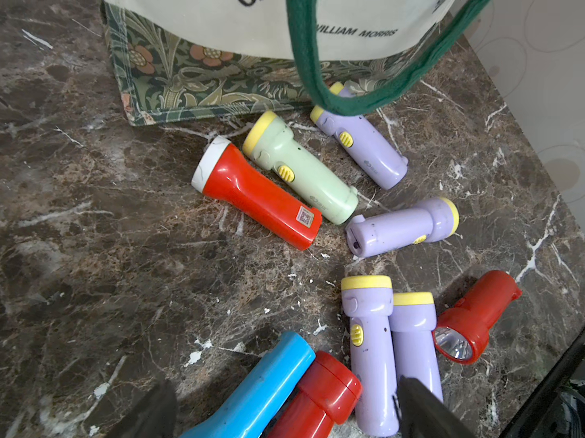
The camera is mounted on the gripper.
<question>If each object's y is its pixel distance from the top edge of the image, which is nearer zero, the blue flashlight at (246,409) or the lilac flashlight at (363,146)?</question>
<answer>The lilac flashlight.</answer>
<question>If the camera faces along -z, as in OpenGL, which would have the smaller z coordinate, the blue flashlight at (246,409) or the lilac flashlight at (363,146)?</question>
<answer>The lilac flashlight.</answer>
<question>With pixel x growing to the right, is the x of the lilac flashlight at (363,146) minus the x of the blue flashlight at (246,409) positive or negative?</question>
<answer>Positive.</answer>
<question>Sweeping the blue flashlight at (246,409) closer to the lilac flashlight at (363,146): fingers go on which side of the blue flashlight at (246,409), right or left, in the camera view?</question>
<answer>Left.</answer>
